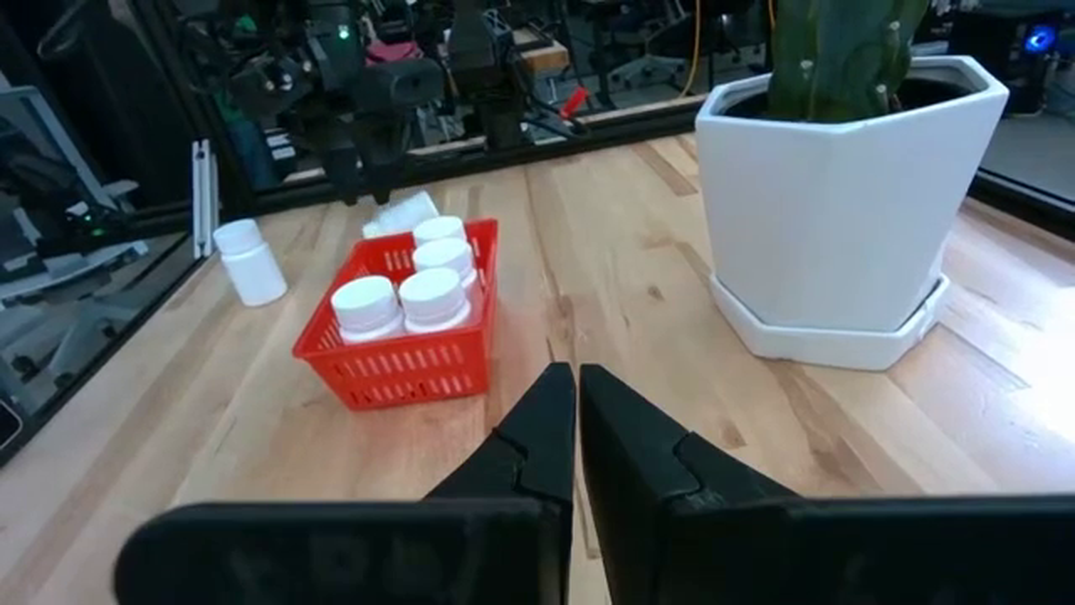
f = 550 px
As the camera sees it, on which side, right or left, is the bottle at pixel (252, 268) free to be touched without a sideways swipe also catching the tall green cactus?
Left
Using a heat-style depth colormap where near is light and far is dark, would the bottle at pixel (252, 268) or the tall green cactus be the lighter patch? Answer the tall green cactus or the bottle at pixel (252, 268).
The tall green cactus
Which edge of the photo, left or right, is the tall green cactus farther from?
Left
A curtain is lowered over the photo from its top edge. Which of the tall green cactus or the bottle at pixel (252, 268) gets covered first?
The tall green cactus
